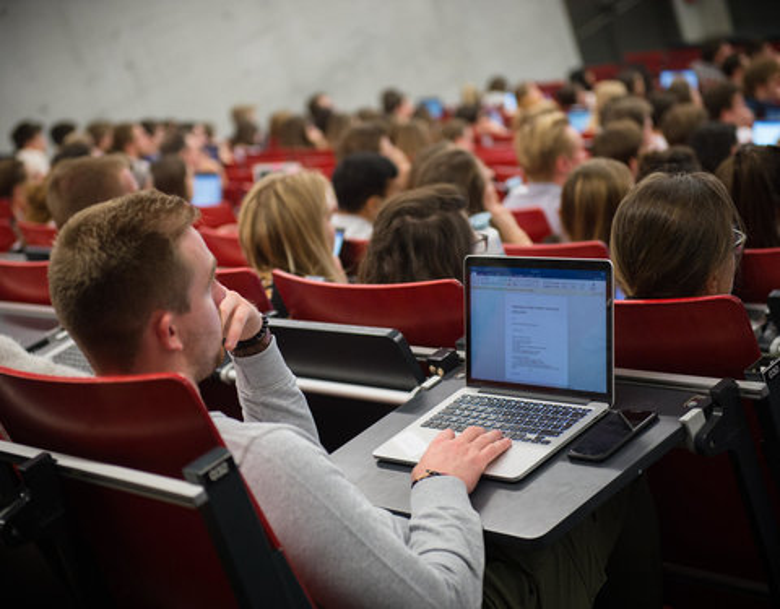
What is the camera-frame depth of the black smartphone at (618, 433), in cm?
168.1
